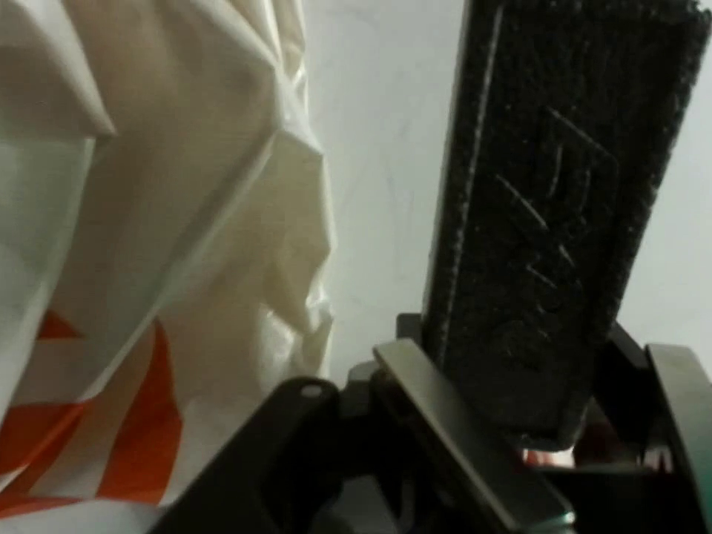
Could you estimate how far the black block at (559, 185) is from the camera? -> 13.0 centimetres
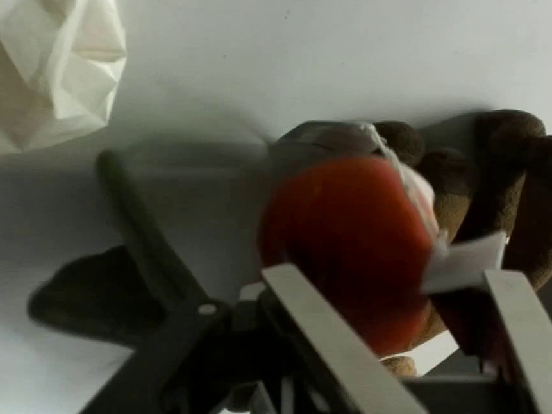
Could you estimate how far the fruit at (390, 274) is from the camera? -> 14.6 centimetres
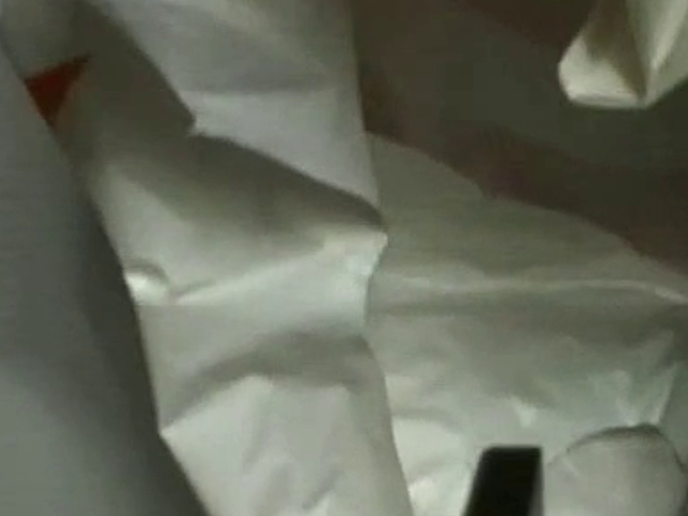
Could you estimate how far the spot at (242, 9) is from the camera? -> 21.5 centimetres
